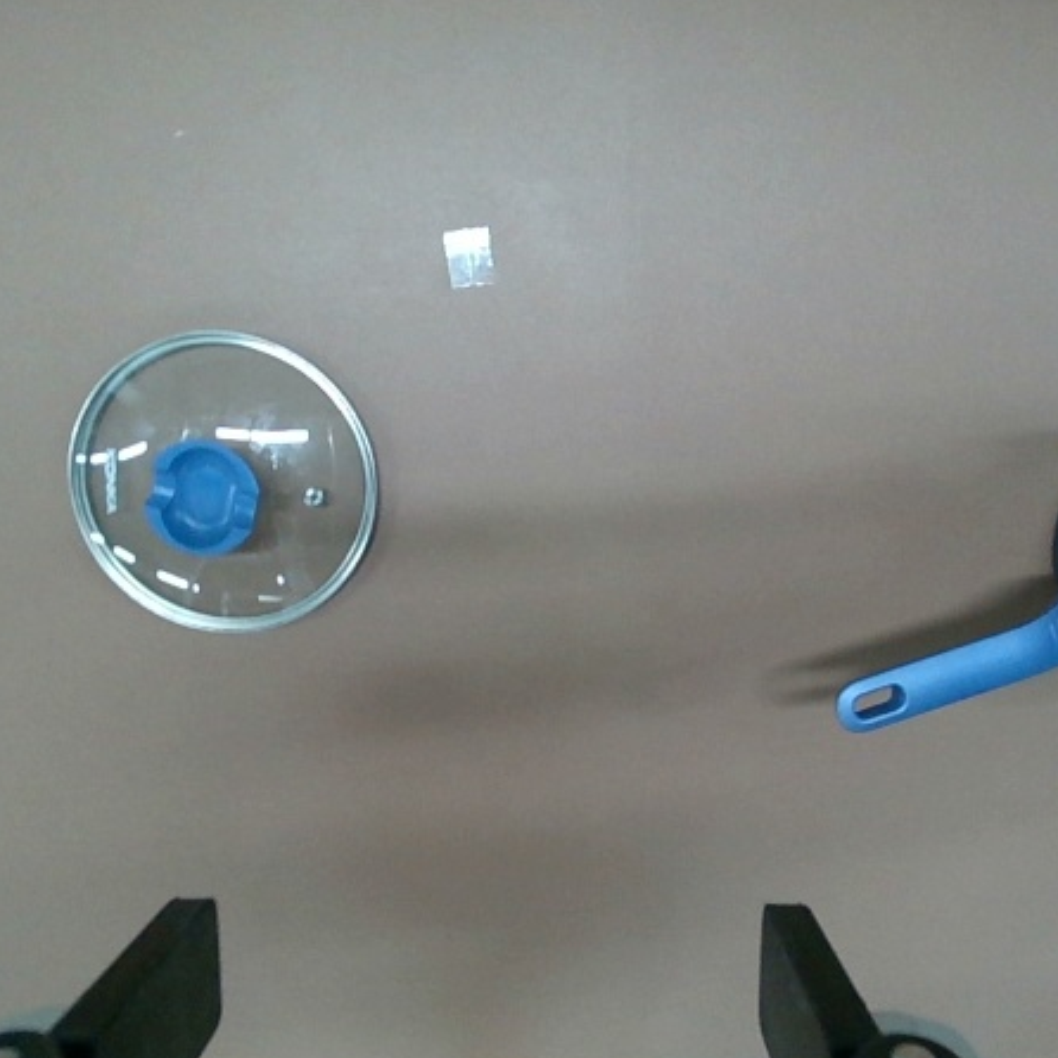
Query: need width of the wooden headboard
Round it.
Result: no wooden headboard visible
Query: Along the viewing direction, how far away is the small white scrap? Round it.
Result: around 50cm
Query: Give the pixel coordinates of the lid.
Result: (224, 515)
